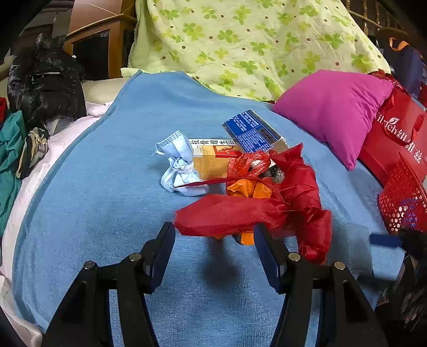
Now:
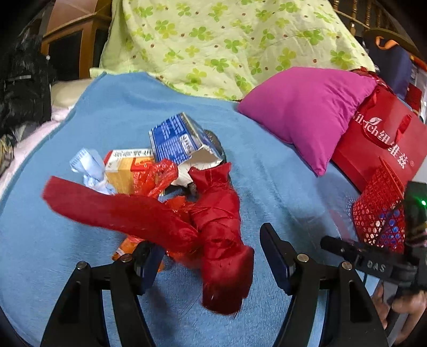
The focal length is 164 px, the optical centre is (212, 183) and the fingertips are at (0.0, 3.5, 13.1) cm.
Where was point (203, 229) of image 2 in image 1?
[294, 202]
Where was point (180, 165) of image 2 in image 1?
[265, 152]
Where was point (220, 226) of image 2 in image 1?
[307, 197]
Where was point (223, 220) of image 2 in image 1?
[308, 192]
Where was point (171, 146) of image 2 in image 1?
[252, 137]
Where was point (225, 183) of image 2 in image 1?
[302, 162]
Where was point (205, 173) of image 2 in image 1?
[284, 155]
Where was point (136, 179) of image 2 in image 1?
[232, 164]
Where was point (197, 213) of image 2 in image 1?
[286, 189]
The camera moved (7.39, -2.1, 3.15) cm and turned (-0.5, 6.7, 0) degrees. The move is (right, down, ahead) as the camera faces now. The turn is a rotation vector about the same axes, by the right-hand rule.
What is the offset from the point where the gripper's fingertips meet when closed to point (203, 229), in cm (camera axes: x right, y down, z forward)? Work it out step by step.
Same point in image 1: (294, 202)
Lens distortion: too large to triangulate
Depth by eye ≈ 12.0 cm
Right of the camera = (x − centre x) × depth ÷ focal length = (203 − 212) × 12.0 ÷ 164 = -0.7 cm
Down from the camera = (y − centre y) × depth ÷ focal length = (229 − 183) × 12.0 ÷ 164 = 3.4 cm
Offset = (right, down, depth) − fingertips = (-0.7, 3.4, 12.0) − (0.0, 3.5, 13.1) = (-0.7, -0.1, -1.1) cm
Between the fingers? yes
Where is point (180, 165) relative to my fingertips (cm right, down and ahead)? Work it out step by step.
Same point in image 1: (265, 152)
Lens distortion: small
Corrected for the turn = (265, 152) rotated by (0.5, -6.7, 0) degrees = (245, 151)
Shift in x = 245 − 180 = 65 px
Pixels from centre = 245 − 212 = 33 px
Depth = (focal length × move right − pixels from centre × move ahead) ÷ shift = (164 × 7.39 − 33 × 3.15) ÷ 65 = (1211.96 − 103.95) ÷ 65 = 1108.01 ÷ 65 = 17.0 cm
Right of the camera ≈ -3.5 cm
Down from the camera ≈ -1.9 cm
Offset = (right, down, depth) − fingertips = (-3.5, -1.9, 17.0) − (0.0, 3.5, 13.1) = (-3.5, -5.4, 3.9) cm
Between the fingers? no
